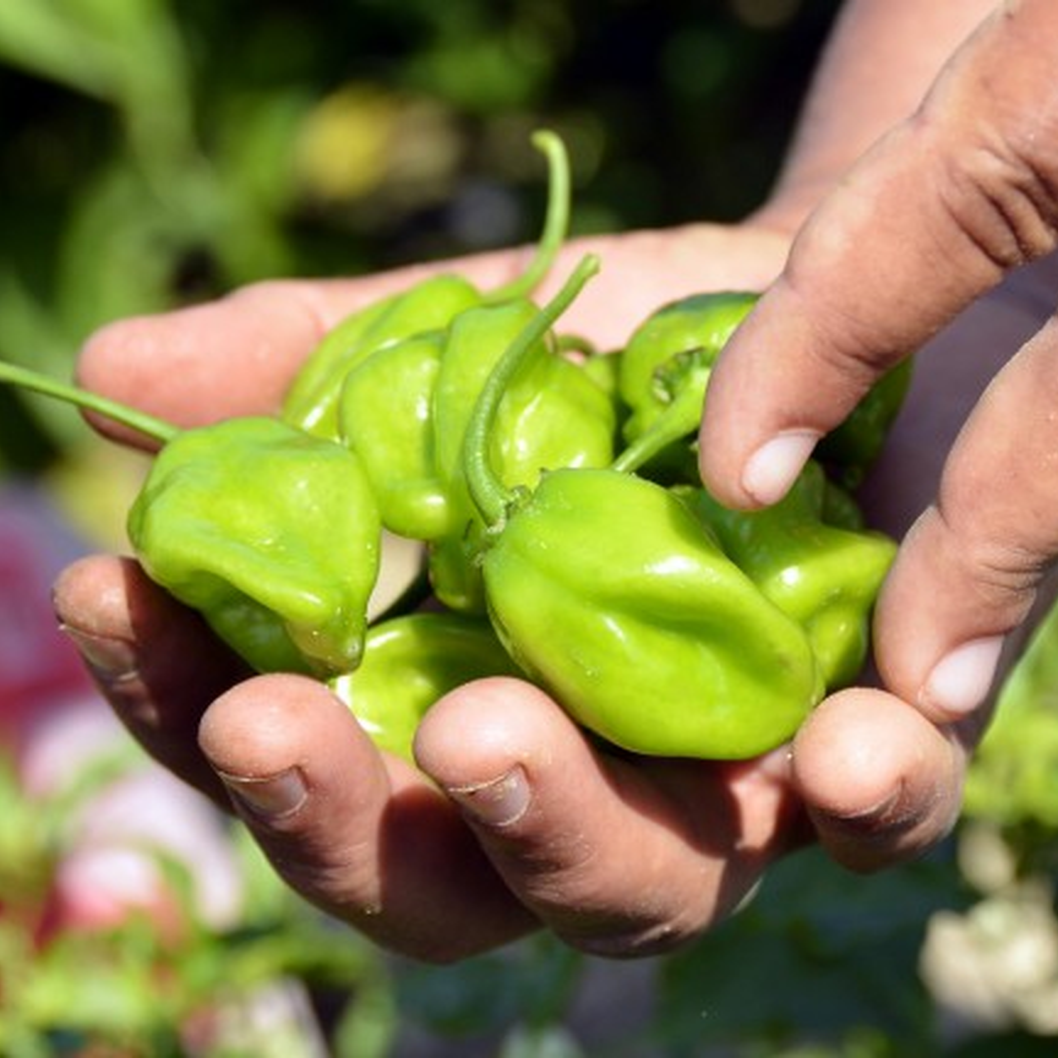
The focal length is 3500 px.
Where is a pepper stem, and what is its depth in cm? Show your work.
Location: (495, 393)
Edge pixels: (473, 505), (584, 255)
Span in the image = √((584 - 473)² + (505 - 255)²) = 274 px
Real span ≈ 3.0 cm
Distance from the camera = focal length · real span / span in the image = 3500 · 3.0 / 274 = 38.3 cm
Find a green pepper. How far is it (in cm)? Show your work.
Location: (630, 601)
Edge pixels: (473, 415), (757, 753)
Span in the image = √((757 - 473)² + (753 - 415)²) = 441 px
Real span ≈ 4.7 cm
Distance from the camera = focal length · real span / span in the image = 3500 · 4.7 / 441 = 37.3 cm
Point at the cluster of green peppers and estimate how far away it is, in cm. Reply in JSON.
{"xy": [517, 517], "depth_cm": 37.9}
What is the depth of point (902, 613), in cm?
36.4
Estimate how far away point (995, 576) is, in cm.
35.4
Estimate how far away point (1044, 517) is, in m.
0.35
